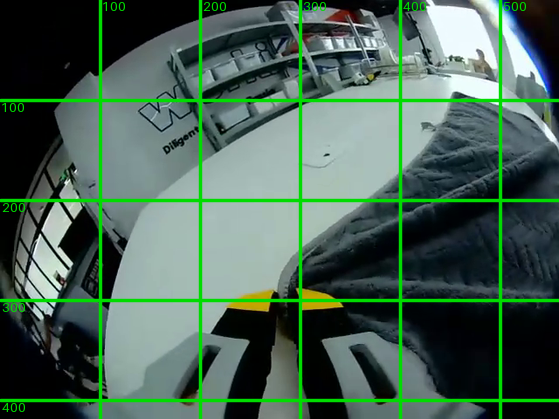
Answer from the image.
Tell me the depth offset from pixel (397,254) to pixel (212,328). 2.3 centimetres
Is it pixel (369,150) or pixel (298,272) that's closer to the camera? pixel (298,272)
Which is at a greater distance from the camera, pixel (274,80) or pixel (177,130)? pixel (274,80)
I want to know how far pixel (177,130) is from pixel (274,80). 158.0 centimetres
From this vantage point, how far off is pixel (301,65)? 233.3 centimetres
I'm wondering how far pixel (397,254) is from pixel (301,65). 326.4 centimetres
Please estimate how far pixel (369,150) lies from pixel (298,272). 21.7 centimetres
